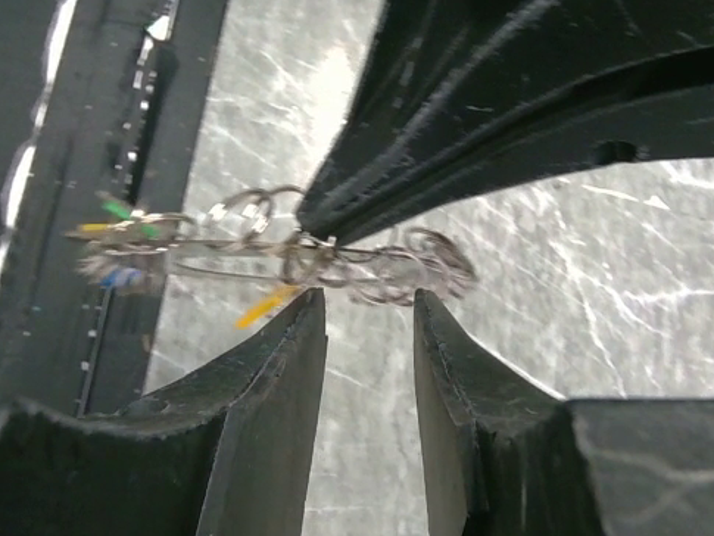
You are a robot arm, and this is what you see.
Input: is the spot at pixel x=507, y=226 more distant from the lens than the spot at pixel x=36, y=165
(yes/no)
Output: Yes
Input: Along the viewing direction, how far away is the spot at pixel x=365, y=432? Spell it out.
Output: Four hundred thirty millimetres
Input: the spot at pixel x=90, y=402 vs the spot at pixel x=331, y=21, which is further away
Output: The spot at pixel x=331, y=21
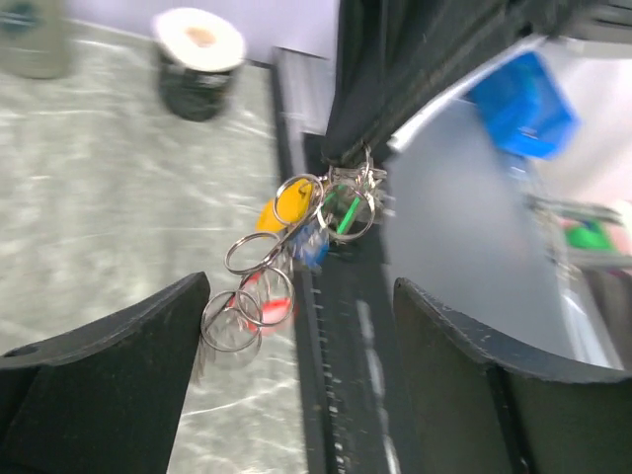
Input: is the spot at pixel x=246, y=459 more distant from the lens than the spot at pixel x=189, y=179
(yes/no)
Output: No
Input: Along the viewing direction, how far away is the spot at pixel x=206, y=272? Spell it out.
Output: Four hundred fifty-two millimetres
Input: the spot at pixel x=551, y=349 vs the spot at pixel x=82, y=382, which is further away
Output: The spot at pixel x=551, y=349
